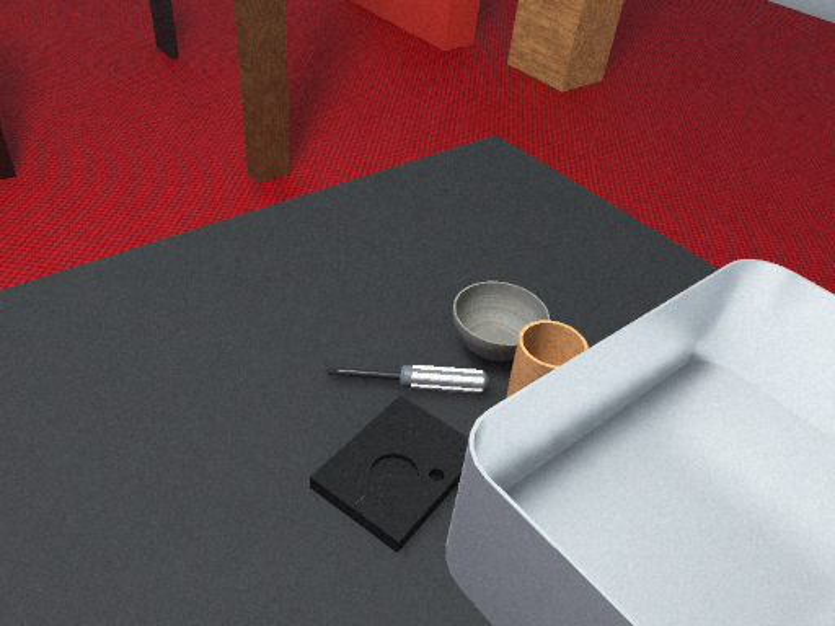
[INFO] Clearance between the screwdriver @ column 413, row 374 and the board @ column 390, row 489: 1.6 cm
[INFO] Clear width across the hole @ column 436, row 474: 1.2 cm
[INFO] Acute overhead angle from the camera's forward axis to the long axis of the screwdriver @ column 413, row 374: 86°
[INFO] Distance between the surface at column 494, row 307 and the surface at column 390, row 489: 23.6 cm
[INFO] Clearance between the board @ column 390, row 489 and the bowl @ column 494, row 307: 8.0 cm
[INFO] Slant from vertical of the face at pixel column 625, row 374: 0°
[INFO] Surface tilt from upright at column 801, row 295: 0°
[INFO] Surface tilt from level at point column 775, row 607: 0°
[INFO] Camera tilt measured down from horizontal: 41°
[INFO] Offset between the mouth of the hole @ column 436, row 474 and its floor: 0.9 cm
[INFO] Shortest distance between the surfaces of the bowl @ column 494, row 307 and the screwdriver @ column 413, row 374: 1.4 cm
